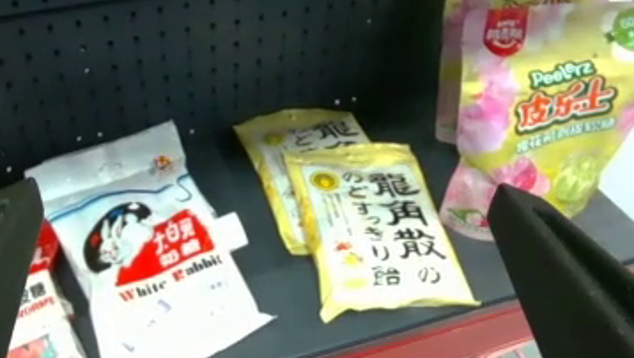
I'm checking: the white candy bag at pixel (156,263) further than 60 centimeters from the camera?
no
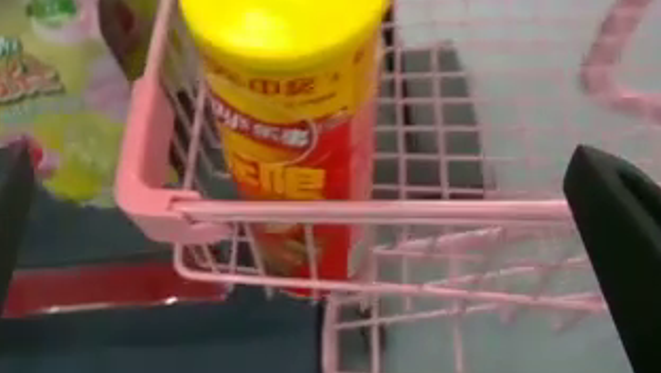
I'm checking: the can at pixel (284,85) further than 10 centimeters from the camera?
yes
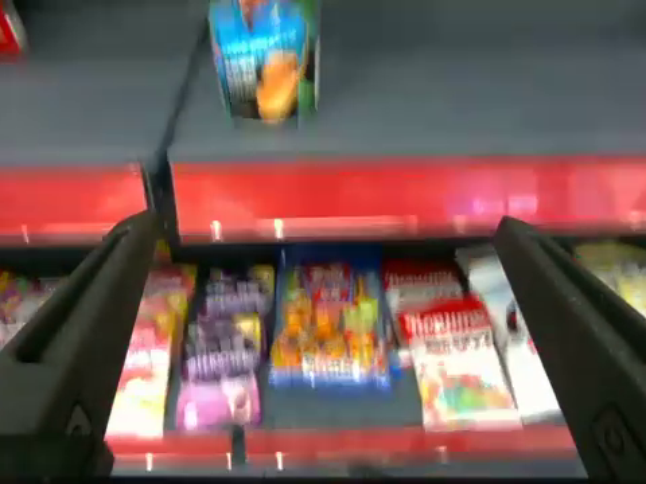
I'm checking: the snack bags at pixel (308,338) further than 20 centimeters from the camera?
yes
